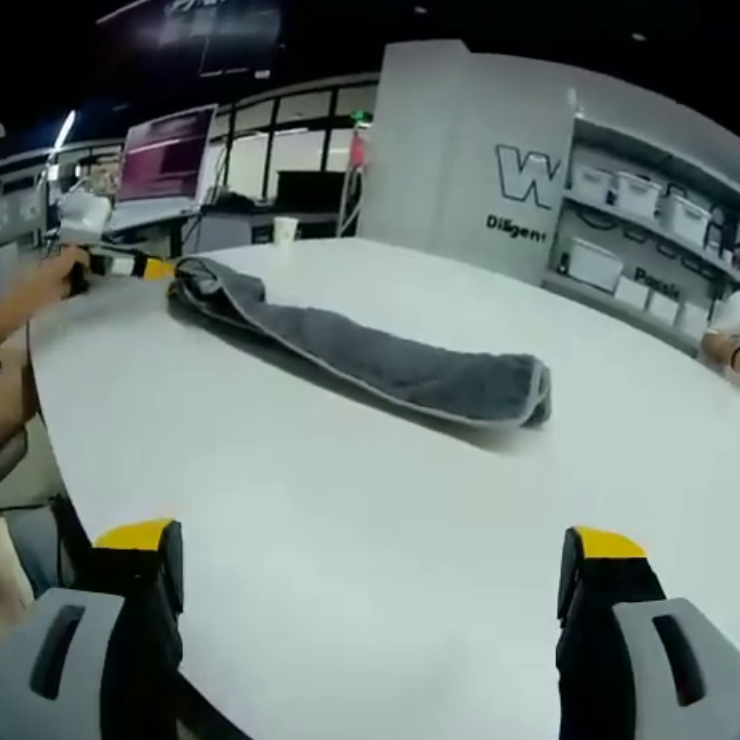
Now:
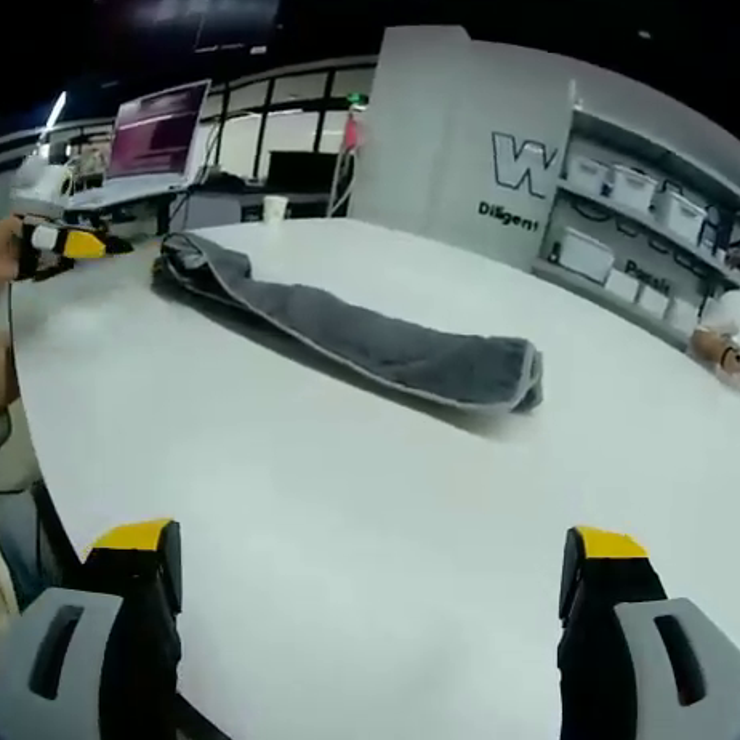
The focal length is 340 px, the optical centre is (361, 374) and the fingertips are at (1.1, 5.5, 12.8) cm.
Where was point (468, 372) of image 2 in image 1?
[478, 390]
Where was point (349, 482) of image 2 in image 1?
[363, 497]
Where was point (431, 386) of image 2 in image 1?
[442, 405]
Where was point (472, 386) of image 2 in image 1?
[482, 404]
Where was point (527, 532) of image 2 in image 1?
[534, 542]
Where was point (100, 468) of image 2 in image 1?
[118, 481]
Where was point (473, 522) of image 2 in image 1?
[482, 534]
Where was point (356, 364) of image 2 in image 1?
[369, 384]
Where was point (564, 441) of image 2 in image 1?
[573, 453]
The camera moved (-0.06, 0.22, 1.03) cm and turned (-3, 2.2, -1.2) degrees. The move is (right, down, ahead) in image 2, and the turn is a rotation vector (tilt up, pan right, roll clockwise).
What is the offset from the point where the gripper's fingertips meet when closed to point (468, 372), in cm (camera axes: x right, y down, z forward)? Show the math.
Match in image 1: (478, 390)
Lens distortion: small
Corrected for the turn = (478, 390) rotated by (3, -2.2, 1.2) degrees = (463, 374)
Parallax in x = 463 - 468 = -5 px, too small to triangulate
Estimated depth ≈ 28.3 cm
Right of the camera ≈ 9.3 cm
Down from the camera ≈ -0.2 cm
From the fingertips = (right, down, depth) - fingertips = (9.3, -0.2, 28.3) - (1.1, 5.5, 12.8) = (8.2, -5.7, 15.5) cm
Between the fingers? no
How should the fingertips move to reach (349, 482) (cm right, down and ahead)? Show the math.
Match in image 1: (363, 497)
Lens distortion: small
Corrected for the turn = (363, 497) rotated by (3, -2.2, 1.2) degrees = (348, 477)
Parallax in y = 477 - 482 = -5 px, too small to triangulate
Estimated depth ≈ 19.4 cm
Right of the camera ≈ -0.7 cm
Down from the camera ≈ 6.4 cm
From the fingertips = (right, down, depth) - fingertips = (-0.7, 6.4, 19.4) - (1.1, 5.5, 12.8) = (-1.8, 0.9, 6.6) cm
Between the fingers? no
